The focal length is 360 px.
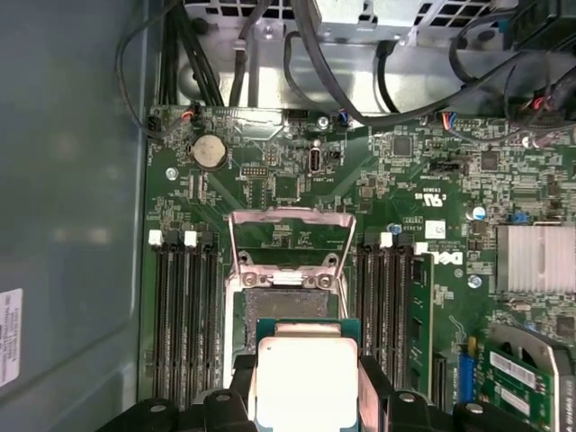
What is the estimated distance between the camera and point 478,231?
8.89 inches

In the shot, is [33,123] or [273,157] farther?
[273,157]

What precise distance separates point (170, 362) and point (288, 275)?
8.9 cm

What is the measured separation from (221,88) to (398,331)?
0.647ft

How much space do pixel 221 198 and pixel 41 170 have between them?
4.28 inches

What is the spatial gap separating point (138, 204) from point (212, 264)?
0.191ft

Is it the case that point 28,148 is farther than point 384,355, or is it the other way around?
point 384,355

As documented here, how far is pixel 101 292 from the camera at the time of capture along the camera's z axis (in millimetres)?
176

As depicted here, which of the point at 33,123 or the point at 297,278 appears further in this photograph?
the point at 297,278

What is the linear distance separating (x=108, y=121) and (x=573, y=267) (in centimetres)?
28.2

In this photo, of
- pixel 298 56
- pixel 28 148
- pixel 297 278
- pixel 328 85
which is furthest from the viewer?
pixel 298 56

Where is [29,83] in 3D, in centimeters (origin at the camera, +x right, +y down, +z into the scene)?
(-8.6, -4.6, 11.8)

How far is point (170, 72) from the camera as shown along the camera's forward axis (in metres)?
0.240

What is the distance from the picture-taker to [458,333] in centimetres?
22.7

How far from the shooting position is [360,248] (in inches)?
8.84

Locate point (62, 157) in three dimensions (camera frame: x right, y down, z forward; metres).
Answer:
(-0.088, -0.025, 0.140)

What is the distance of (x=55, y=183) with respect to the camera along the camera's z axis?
13.6 cm

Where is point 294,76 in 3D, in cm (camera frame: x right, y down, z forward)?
(0.6, -9.7, 24.3)

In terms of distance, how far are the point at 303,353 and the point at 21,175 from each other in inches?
4.81

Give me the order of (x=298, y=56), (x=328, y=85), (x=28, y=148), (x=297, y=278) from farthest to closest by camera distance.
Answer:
(x=298, y=56), (x=297, y=278), (x=328, y=85), (x=28, y=148)

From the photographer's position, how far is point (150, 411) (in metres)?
0.097

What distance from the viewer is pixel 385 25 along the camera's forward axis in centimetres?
15.0

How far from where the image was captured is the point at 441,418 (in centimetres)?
10.3
